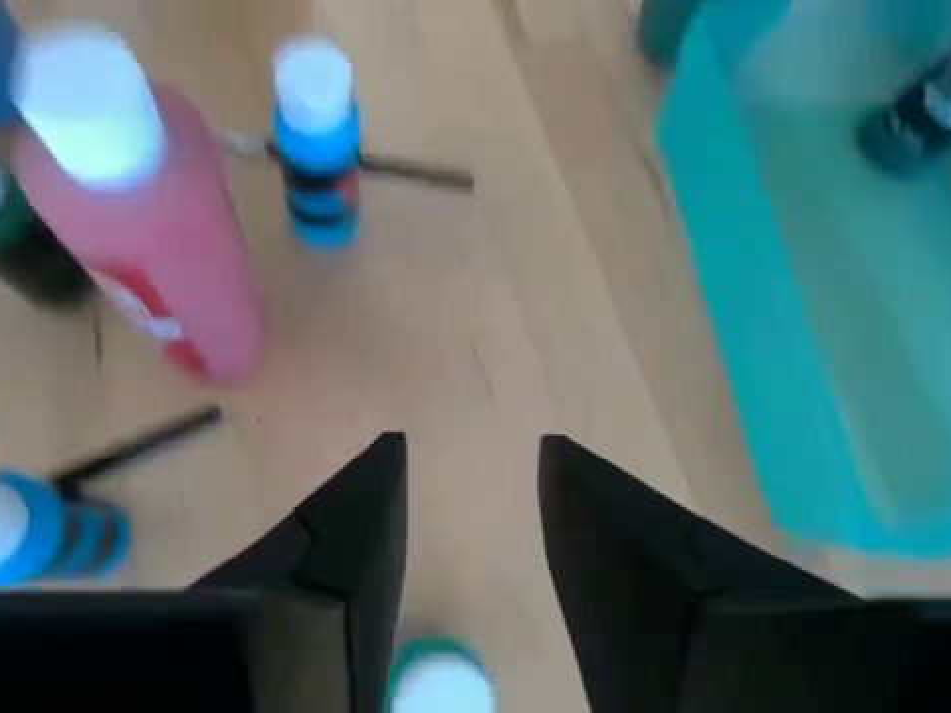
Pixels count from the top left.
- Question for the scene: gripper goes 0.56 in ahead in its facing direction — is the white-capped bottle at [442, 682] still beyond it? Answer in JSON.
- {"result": true}
